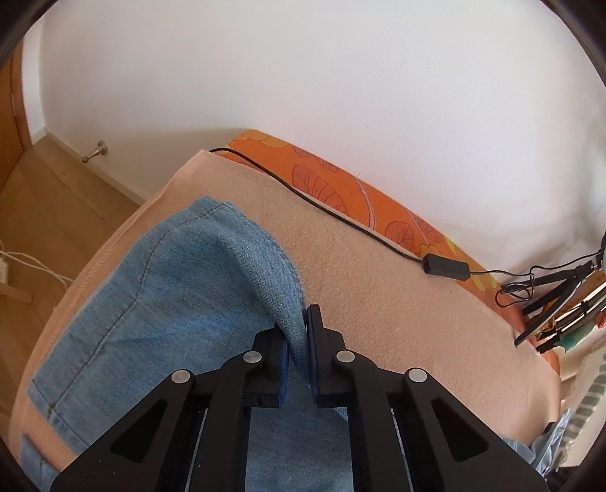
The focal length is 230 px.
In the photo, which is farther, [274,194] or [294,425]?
[274,194]

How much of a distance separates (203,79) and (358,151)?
250mm

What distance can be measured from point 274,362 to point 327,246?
0.139 m

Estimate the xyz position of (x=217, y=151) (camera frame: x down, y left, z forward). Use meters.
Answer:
(-0.108, 0.089, 0.226)

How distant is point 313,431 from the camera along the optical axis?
0.105m

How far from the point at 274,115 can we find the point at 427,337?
0.310 m

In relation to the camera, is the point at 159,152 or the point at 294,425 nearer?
the point at 294,425

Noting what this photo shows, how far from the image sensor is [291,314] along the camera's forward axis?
0.324ft

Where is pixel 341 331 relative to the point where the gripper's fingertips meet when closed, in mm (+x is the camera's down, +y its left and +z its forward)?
(25, -31, 34)

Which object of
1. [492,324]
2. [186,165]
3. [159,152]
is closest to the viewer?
[186,165]

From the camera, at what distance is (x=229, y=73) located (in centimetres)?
24.0

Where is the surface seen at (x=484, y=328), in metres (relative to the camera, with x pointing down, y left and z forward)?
(0.102, -0.243, 0.225)

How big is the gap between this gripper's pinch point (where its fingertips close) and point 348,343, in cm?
5.6

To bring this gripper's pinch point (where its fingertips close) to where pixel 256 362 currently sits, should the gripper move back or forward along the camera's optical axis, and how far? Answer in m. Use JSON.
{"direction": "back", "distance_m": 0.059}

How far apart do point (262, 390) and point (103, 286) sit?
12.1 cm

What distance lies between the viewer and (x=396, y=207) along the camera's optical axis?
28.1 centimetres

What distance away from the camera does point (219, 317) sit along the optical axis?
12.5 centimetres

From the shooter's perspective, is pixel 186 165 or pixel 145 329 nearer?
pixel 145 329

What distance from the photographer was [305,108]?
0.250 metres

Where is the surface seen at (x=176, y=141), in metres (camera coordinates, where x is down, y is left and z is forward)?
(-0.199, 0.223, 0.348)

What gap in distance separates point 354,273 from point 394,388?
13.9cm

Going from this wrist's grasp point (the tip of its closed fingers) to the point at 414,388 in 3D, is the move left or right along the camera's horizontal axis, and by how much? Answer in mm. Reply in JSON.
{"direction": "right", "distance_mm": 35}

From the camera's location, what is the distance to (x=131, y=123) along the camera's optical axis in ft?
1.129

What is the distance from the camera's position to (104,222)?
44.0 cm

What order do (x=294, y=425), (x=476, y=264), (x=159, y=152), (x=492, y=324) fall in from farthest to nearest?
1. (x=159, y=152)
2. (x=476, y=264)
3. (x=492, y=324)
4. (x=294, y=425)

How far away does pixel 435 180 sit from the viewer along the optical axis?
25.5 centimetres

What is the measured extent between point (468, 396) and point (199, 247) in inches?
11.47
